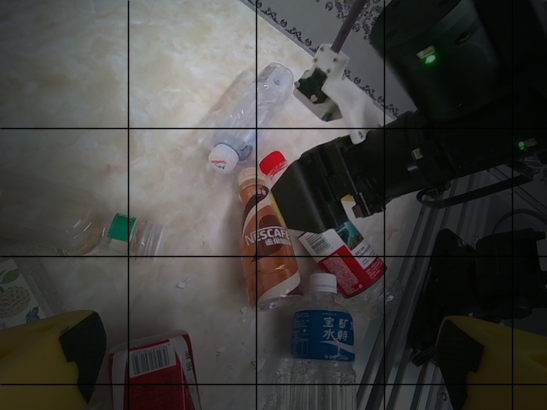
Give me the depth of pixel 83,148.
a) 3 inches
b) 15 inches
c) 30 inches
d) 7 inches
b
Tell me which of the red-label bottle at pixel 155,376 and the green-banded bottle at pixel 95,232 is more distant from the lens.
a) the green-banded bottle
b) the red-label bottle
a
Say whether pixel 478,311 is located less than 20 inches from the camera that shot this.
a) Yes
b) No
a
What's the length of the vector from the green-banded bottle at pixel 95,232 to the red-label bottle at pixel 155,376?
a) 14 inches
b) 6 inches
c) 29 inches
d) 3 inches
b
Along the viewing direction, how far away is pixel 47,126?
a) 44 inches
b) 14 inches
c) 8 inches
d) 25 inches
b
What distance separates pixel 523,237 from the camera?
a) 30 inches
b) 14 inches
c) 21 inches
b
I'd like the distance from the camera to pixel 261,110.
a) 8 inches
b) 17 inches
b
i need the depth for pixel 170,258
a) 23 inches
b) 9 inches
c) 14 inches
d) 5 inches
c
